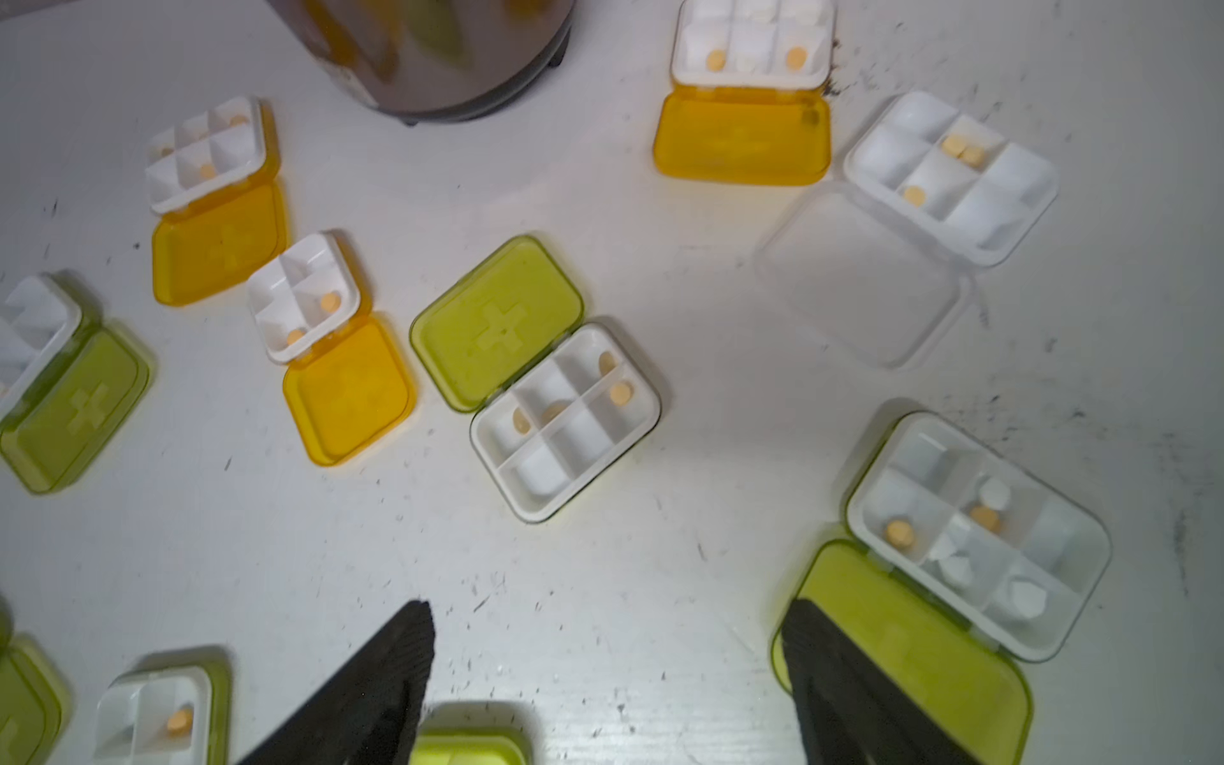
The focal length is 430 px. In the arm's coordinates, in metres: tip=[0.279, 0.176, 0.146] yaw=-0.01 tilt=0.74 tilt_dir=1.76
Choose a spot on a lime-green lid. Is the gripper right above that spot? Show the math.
Lime-green lid: pixel (498, 324)
Where the gripper would land: (657, 551)
Gap right in the image ≈ -0.096 m
Gap up in the image ≈ 0.122 m
Image right, in the arm's axes = (cos(yaw), sin(yaw)) = (cos(-0.01), sin(-0.01)) = (1.000, -0.010)
Image up, in the arm's axes = (-sin(yaw), cos(yaw)) = (0.010, 1.000)
Move = gap right * image right + gap up * image up = -0.096 * (1.000, -0.010) + 0.122 * (0.010, 1.000) = (-0.095, 0.123) m
Goal = tip + move = (0.279, 0.176) + (-0.095, 0.123) = (0.184, 0.299) m
Distance to move = sqrt((-0.095)^2 + 0.123^2) = 0.155 m
Lined up (within 0.02 m)? 0.155 >= 0.02, so no
